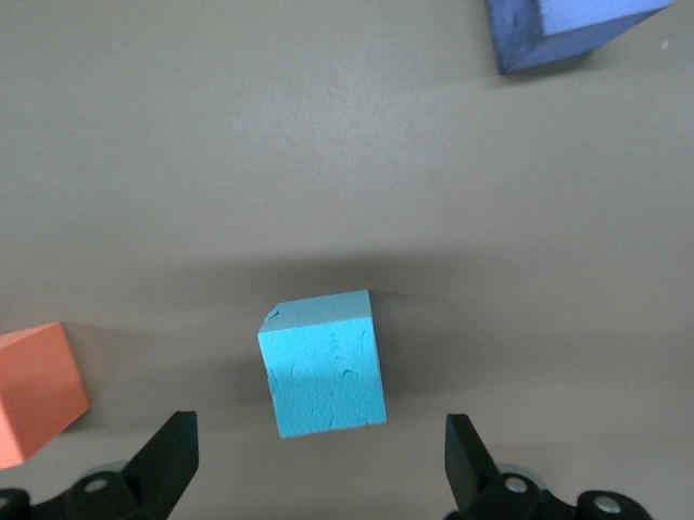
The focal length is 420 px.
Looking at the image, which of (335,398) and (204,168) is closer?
(335,398)

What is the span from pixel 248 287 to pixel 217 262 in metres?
0.025

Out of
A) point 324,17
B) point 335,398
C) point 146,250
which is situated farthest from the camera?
point 146,250

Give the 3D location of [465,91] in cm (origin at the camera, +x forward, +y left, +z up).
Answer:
(25.1, -7.1, 10.1)

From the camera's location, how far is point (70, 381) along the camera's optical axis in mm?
268

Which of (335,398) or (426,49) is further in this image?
(426,49)

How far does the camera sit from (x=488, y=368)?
0.914 ft

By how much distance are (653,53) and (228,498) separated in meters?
0.396

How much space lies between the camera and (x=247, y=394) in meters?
0.280

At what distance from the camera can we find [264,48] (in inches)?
9.72

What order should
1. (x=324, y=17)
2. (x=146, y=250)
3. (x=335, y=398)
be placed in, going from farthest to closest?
(x=146, y=250) > (x=324, y=17) > (x=335, y=398)

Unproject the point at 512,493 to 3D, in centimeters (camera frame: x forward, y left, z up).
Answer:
(10.0, -4.0, -5.6)

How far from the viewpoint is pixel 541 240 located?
0.265 metres

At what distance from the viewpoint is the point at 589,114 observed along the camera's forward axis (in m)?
0.254

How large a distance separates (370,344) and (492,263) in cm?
10.6

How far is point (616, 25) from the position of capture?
0.664 feet

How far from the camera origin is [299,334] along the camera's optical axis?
21.0cm

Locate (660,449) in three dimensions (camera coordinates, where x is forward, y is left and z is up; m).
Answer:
(0.289, -0.219, -0.133)

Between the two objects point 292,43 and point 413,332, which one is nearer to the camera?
point 292,43

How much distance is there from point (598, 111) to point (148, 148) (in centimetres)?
27.5

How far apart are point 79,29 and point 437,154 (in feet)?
0.727

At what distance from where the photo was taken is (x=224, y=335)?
274mm

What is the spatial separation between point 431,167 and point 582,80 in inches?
4.08
